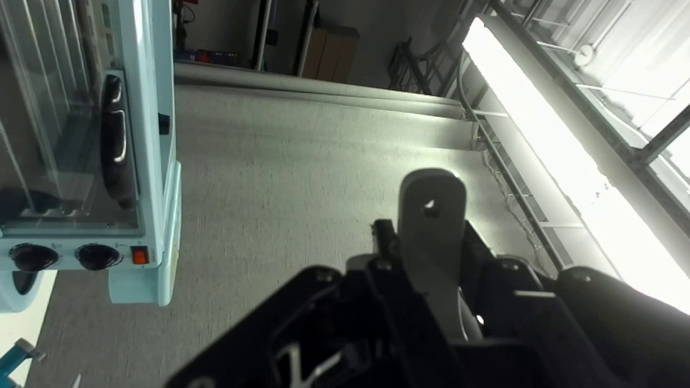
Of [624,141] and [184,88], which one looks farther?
[184,88]

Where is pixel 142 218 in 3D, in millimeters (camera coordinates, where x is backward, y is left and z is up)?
(-427, 209, -25)

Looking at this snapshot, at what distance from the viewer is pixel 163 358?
3.971ft

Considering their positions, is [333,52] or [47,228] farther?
[333,52]

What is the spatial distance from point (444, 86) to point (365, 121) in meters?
1.308

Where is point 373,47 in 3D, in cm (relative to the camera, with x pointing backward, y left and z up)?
(-362.5, -24.7, 128.4)

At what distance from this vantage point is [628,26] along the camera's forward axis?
2.194 m

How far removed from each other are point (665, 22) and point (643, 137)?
0.553 m

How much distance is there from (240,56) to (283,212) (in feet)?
7.138

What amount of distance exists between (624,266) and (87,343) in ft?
5.863

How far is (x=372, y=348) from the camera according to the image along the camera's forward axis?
0.388 ft

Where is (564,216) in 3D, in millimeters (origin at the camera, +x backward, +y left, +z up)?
(-2009, -1057, -108)

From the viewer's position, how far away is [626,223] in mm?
1509

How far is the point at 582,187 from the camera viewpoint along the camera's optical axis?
1700mm

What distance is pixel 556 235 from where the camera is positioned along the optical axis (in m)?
2.024

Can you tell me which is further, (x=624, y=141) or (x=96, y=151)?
(x=624, y=141)

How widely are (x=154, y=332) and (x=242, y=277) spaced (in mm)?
318

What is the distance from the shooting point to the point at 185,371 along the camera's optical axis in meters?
0.086

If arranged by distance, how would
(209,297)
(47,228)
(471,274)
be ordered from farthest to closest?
(209,297) → (47,228) → (471,274)

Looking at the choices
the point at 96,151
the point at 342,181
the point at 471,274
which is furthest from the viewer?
the point at 342,181

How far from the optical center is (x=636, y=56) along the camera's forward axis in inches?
84.49

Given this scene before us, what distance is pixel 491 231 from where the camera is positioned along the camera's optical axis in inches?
75.45

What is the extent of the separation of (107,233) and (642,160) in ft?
5.443
